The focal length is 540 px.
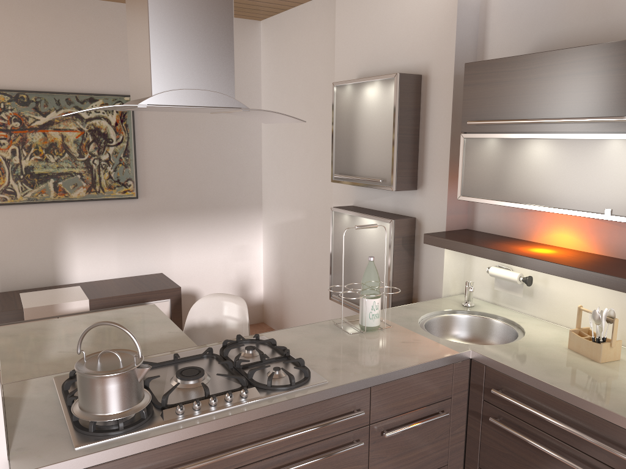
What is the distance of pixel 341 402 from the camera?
1827mm

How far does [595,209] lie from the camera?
75.1 inches

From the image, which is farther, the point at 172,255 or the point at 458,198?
the point at 172,255

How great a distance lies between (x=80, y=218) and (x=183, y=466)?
3.06m

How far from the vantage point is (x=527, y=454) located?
1942 mm

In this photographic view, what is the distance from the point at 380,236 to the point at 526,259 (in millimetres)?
932

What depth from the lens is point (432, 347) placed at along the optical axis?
7.06 feet

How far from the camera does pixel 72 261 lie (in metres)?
4.15

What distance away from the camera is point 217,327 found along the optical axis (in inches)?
120

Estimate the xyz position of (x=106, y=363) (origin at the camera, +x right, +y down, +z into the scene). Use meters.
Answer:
(-0.60, 0.37, 1.56)

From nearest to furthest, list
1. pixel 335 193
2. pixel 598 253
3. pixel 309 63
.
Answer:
pixel 598 253 < pixel 335 193 < pixel 309 63

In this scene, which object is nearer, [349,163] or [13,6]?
[349,163]

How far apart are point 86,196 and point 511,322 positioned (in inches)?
125

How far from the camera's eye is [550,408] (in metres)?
1.84

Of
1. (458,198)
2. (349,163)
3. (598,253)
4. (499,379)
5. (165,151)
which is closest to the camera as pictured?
(499,379)

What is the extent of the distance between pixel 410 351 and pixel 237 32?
3406 millimetres

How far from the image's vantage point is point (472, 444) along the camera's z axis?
2.17 meters

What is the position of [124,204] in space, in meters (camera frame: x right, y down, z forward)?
(-1.49, -0.24, 4.29)

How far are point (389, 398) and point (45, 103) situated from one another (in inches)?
130

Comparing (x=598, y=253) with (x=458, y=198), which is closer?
(x=598, y=253)

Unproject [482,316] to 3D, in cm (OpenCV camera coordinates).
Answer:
(81, 39, 259)

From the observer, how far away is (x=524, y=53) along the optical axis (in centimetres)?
246

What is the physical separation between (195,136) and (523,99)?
9.84ft
